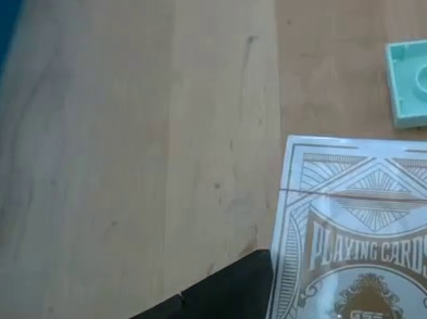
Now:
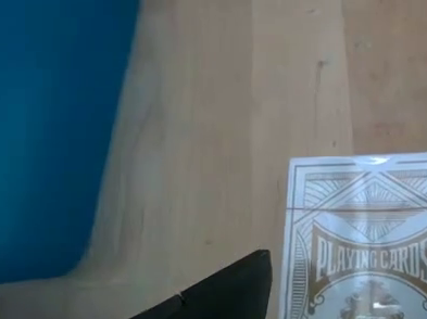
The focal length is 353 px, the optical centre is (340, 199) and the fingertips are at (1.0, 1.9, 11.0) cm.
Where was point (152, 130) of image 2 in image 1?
[47, 93]
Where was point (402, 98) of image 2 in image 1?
[332, 79]
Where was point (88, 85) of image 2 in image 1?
out of view
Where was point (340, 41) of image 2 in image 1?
[271, 18]
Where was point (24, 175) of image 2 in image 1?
out of view
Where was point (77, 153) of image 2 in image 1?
out of view
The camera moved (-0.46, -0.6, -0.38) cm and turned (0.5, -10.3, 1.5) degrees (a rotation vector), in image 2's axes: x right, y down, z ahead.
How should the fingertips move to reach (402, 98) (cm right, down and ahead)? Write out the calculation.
Same point in image 1: (332, 79)
Lens distortion: small
Without the rotation = (332, 79) rotated by (-0.5, 10.3, -1.5) degrees = (393, 81)
Disparity in y = 81 - 98 = -17 px
Pixels from centre = 81 - 199 = -118 px
Depth = (focal length * move down - pixels from centre * move ahead) / disparity = (353 * (-0.6) - (-118) * (-0.38)) / (-17) = (-211.8 - 44.84) / (-17) = -256.64 / (-17) = 15.1 cm
Right of the camera = (x - centre x) * depth / focal length = (402 - 340) * 15.1 / 353 = 2.7 cm
Down from the camera = (y - centre y) * depth / focal length = (98 - 199) * 15.1 / 353 = -4.3 cm
Offset = (right, down, depth) - fingertips = (2.7, -4.3, 15.1) - (1.0, 1.9, 11.0) = (1.7, -6.2, 4.1) cm
Would closing now pinch that exact spot? no
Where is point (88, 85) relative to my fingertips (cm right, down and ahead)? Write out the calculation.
Same point in image 1: out of view, so can't triangulate
Depth ≈ 16.4 cm
Right of the camera ≈ -11.9 cm
Down from the camera ≈ -5.4 cm
Offset = (right, down, depth) - fingertips = (-11.9, -5.4, 16.4) - (1.0, 1.9, 11.0) = (-12.9, -7.3, 5.4) cm
Would closing now pinch that exact spot? no
